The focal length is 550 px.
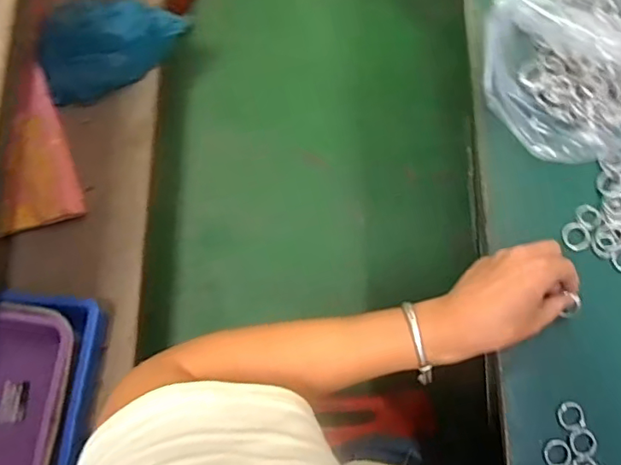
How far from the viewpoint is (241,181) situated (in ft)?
4.260

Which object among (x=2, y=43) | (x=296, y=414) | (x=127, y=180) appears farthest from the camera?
(x=127, y=180)

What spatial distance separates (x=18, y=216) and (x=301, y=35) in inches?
28.75

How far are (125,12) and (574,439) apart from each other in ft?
3.502

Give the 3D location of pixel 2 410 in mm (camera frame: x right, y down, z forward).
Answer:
(-509, 305, 999)

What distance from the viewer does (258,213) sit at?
1.283m

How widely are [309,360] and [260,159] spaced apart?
0.968 m

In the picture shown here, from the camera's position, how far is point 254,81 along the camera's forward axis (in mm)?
1338

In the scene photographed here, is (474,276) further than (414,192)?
No

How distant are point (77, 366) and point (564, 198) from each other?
0.825 metres

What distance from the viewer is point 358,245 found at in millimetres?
1213

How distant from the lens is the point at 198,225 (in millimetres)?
1290

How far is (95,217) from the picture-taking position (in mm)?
1079

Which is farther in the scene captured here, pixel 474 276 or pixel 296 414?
pixel 474 276

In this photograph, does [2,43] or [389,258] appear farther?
[389,258]

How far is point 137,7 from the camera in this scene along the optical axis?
113.9 cm

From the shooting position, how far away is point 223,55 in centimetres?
135.4

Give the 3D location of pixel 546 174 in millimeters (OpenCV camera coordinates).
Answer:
(220, -54, 484)

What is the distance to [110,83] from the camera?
114.0 centimetres

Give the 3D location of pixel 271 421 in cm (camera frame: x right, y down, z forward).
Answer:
(-1.9, 10.1, 29.1)

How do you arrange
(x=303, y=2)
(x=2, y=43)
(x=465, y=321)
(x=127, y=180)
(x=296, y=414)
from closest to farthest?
(x=296, y=414) → (x=465, y=321) → (x=2, y=43) → (x=127, y=180) → (x=303, y=2)

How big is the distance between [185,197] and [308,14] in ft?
1.759

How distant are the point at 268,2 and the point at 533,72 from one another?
1.048 metres
